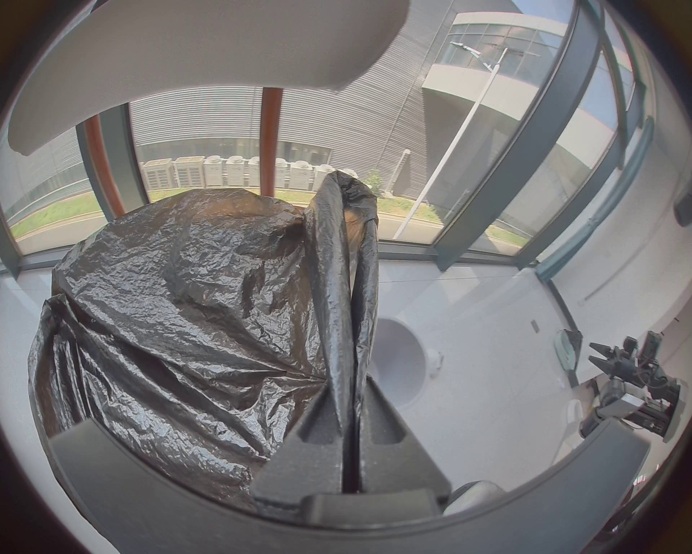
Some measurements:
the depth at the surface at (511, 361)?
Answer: 82.4 cm.
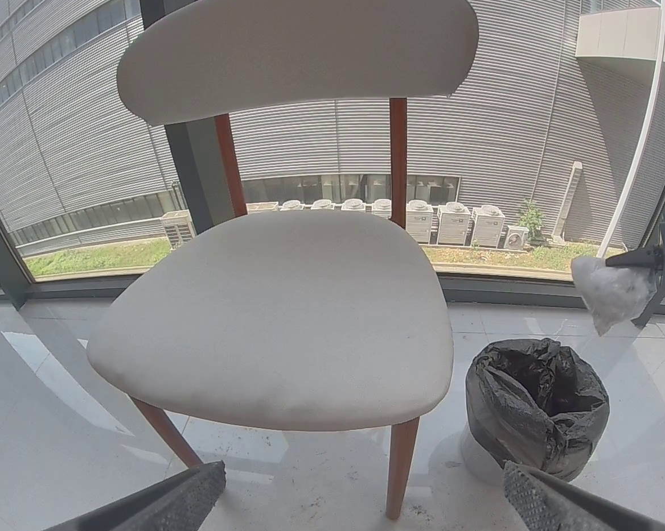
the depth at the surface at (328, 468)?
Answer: 44.1 cm.
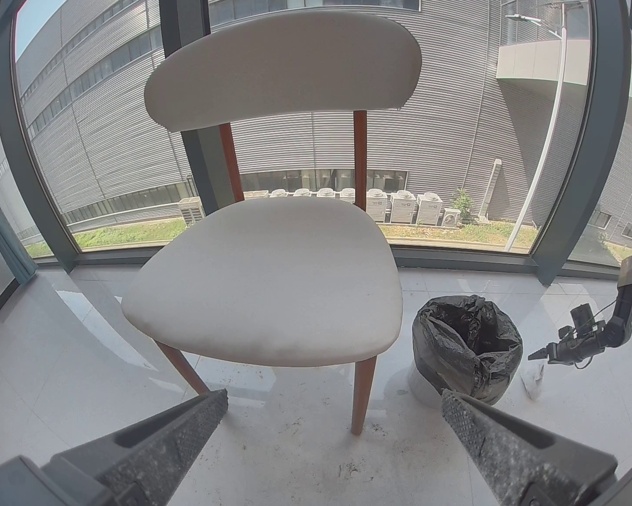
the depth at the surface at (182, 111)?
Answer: 34.2 cm.
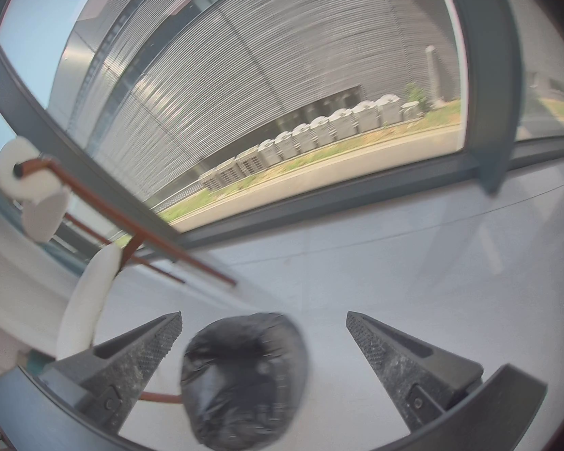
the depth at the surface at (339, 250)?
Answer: 54.0 cm.
